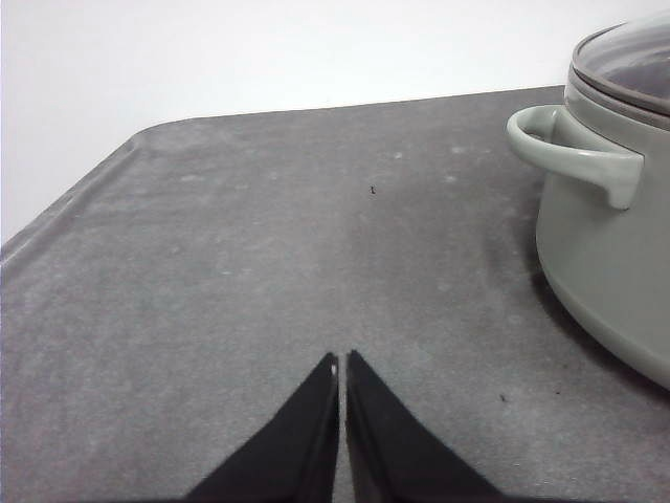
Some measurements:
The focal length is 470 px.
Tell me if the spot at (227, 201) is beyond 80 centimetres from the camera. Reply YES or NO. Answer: NO
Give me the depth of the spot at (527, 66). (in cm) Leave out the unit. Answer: 68.1
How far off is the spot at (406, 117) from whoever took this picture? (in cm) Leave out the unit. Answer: 65.5
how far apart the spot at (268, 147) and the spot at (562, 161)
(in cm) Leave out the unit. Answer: 46.2
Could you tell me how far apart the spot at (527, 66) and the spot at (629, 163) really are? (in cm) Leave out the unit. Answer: 55.2
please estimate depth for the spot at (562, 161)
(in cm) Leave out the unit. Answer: 20.4
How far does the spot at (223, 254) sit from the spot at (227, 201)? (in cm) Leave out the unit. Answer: 10.1
